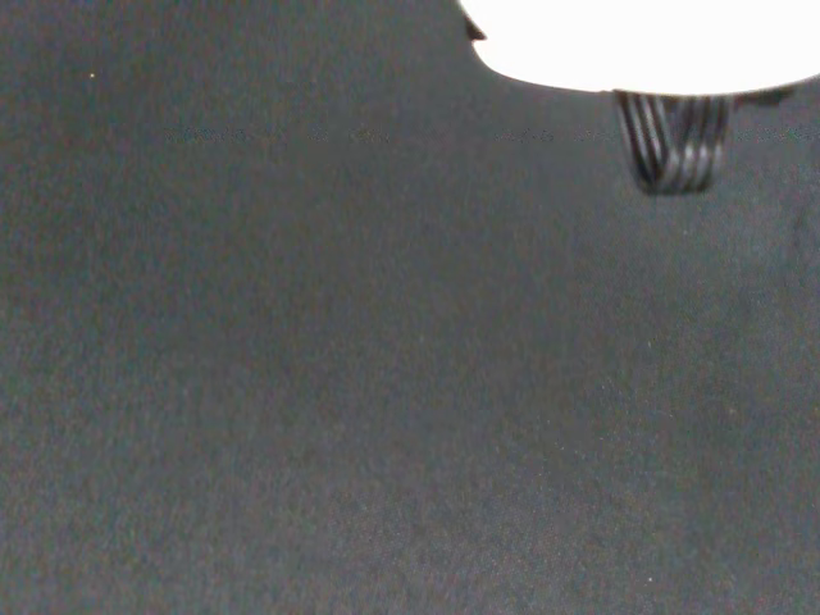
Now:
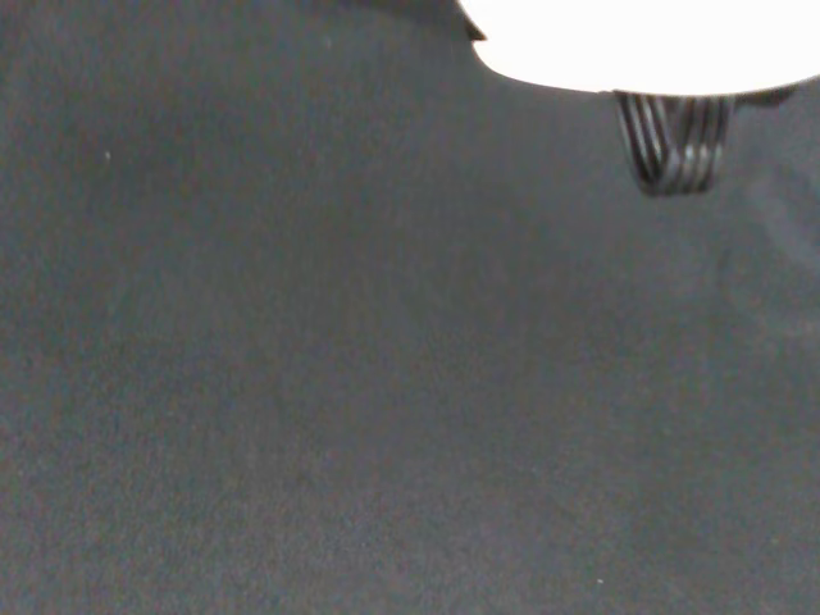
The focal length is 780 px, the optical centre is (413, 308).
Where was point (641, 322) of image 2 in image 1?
[706, 284]
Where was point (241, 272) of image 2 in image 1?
[243, 214]
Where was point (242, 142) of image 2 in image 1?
[247, 62]
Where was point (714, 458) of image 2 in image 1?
[784, 441]
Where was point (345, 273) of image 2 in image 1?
[364, 219]
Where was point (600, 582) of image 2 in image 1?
[650, 580]
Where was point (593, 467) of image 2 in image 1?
[646, 449]
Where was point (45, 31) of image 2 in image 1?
out of view
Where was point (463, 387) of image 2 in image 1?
[498, 354]
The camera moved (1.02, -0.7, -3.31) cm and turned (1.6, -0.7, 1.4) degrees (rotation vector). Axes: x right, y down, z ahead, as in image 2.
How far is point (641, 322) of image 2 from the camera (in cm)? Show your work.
Match in image 1: (706, 284)
Lens distortion: small
With the camera's turn undone = (706, 284) rotated by (-1.6, 0.7, -1.4) degrees = (716, 298)
Shift in x = 716 − 641 = 75 px
Pixels from centre = 716 − 413 = 303 px
Depth = (focal length × move right − pixels from centre × move ahead) / shift = (780 × 1.02 − 303 × (-3.31)) / 75 = (795.6 − (-1002.93)) / 75 = 1798.53 / 75 = 24.0 cm
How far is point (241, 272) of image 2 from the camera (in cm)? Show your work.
Match in image 1: (243, 214)
Lens distortion: small
With the camera's turn undone = (243, 214) rotated by (-1.6, 0.7, -1.4) degrees = (251, 240)
Shift in y = 240 − 272 = -32 px
Pixels from centre = 240 − 308 = -68 px
Depth = (focal length × move down − pixels from centre × move ahead) / shift = (780 × (-0.7) − (-68) × (-3.31)) / (-32) = (-546 − 225.08) / (-32) = -771.08 / (-32) = 24.1 cm
